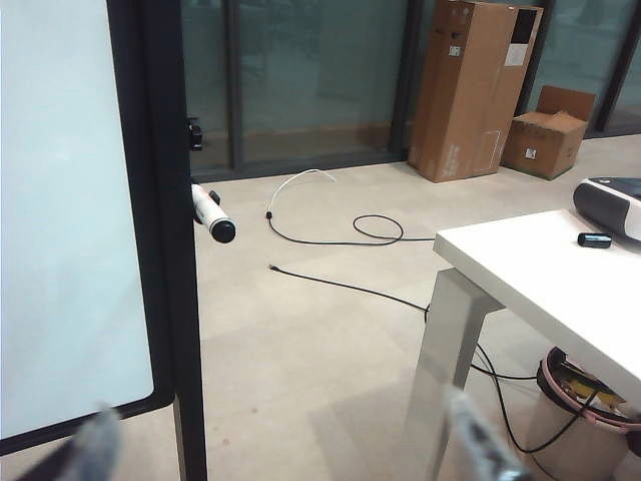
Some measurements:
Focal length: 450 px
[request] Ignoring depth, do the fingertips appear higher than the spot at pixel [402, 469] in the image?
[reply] Yes.
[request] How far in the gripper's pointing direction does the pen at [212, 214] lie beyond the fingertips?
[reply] 193 millimetres.
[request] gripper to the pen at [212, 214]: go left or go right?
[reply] Left.
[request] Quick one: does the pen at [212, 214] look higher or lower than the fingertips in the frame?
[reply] Higher.
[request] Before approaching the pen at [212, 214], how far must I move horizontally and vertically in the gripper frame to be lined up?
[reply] 68 millimetres left, then 57 millimetres down.
